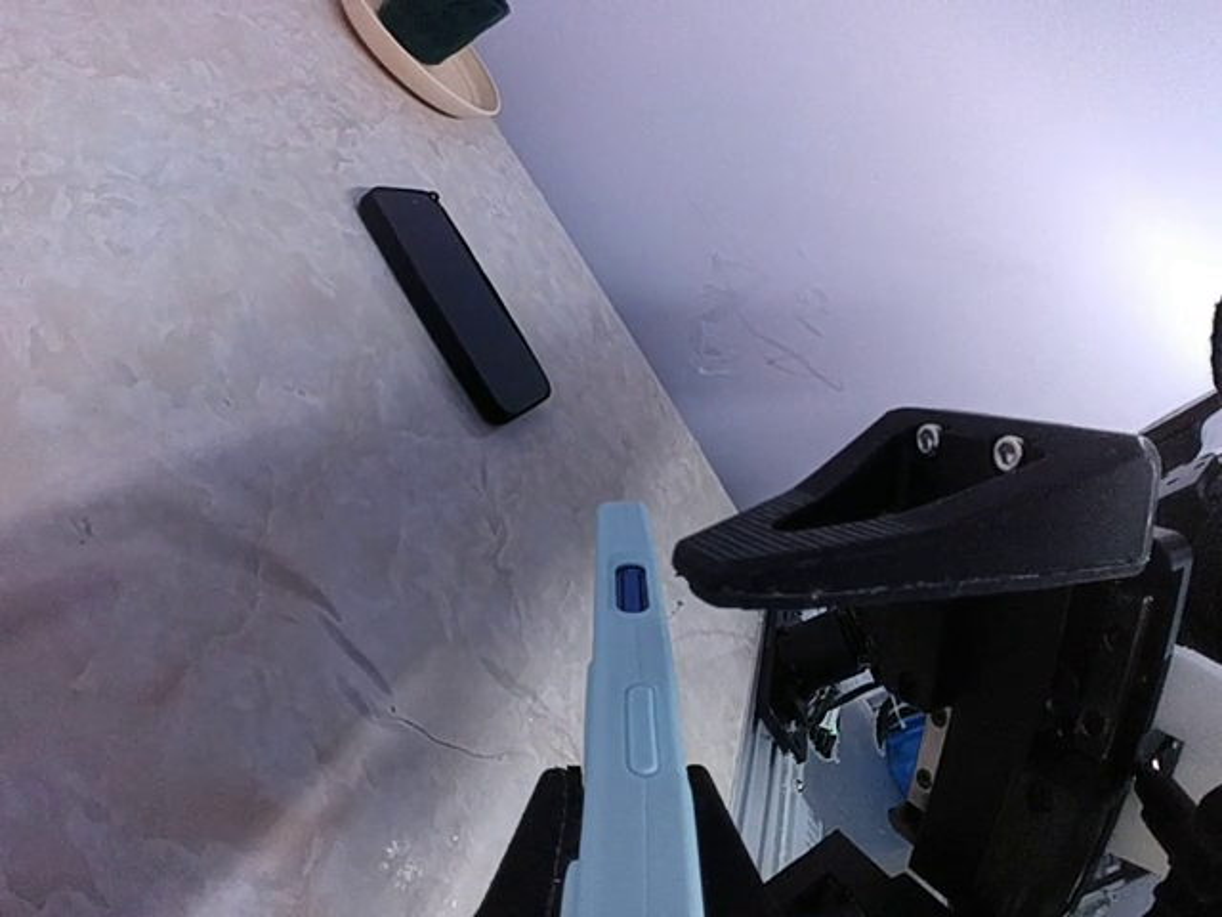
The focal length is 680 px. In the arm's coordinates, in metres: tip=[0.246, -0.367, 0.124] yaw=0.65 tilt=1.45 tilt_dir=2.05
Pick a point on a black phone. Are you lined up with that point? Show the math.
Black phone: at (472, 329)
Going straight down, the gripper lands at: (259, 870)
Error right in the image ≈ 0.005 m
Error up in the image ≈ 0.280 m
Image right, in the arm's axes = (cos(yaw), sin(yaw)) = (cos(0.65), sin(0.65)) = (0.796, 0.605)
Image up, in the arm's axes = (-sin(yaw), cos(yaw)) = (-0.605, 0.796)
Move = error right × image right + error up × image up = 0.005 × (0.796, 0.605) + 0.280 × (-0.605, 0.796) = (-0.165, 0.226) m
New position = tip + move = (0.246, -0.367) + (-0.165, 0.226) = (0.081, -0.141) m
Length of the move = √((-0.165)² + 0.226²) = 0.280 m
Lined up (within 0.02 m)? 0.280 ≥ 0.02, so no
